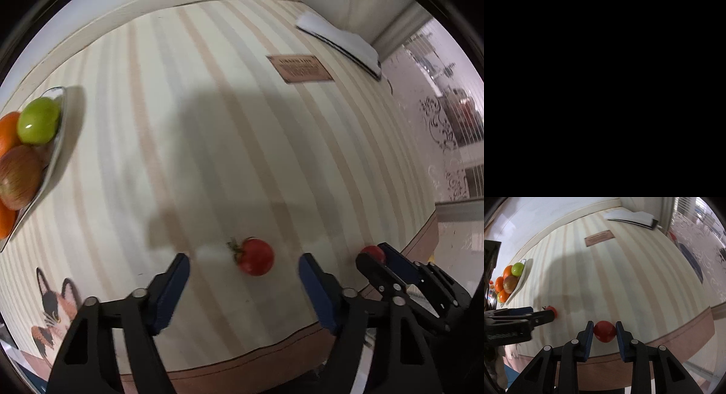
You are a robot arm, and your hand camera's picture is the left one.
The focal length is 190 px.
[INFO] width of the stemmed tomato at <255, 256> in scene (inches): 1.1
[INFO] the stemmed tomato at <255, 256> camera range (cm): 12.4
